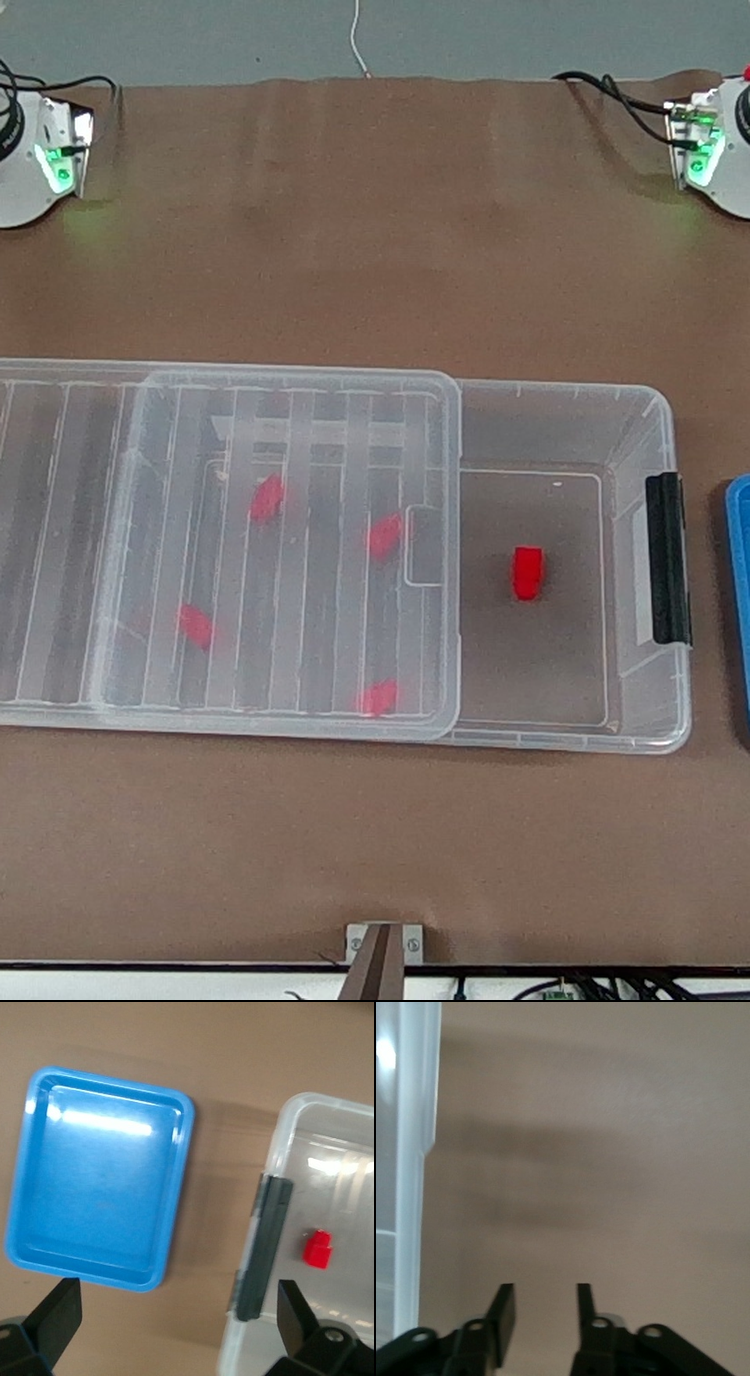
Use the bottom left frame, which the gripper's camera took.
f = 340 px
where's the blue tray at (98, 1178) from the tool tip, lateral vertical and depth
Tell me briefly.
Roughly 160 millimeters left, 19 millimeters up and 396 millimeters forward.
where's the box at (285, 1135) from the tool tip, lateral vertical and depth
Tell me briefly.
Roughly 107 millimeters right, 86 millimeters up and 227 millimeters forward.
